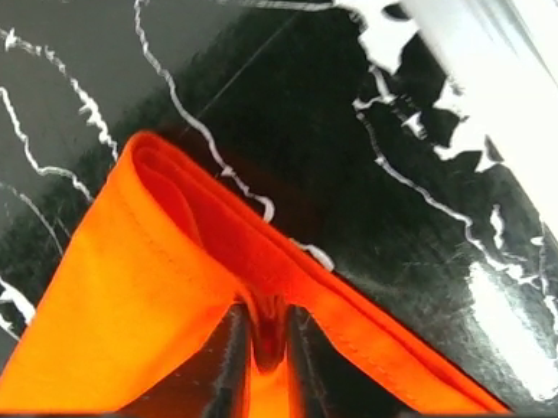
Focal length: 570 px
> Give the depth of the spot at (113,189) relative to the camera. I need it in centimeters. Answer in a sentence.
That's 17 cm.
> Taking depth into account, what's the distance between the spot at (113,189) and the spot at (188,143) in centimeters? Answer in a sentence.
They're about 3 cm apart.
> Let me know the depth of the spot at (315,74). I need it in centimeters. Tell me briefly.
16 cm.
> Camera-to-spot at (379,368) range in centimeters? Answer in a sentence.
It's about 17 cm away.
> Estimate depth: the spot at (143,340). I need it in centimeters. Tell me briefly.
Maybe 18 cm.
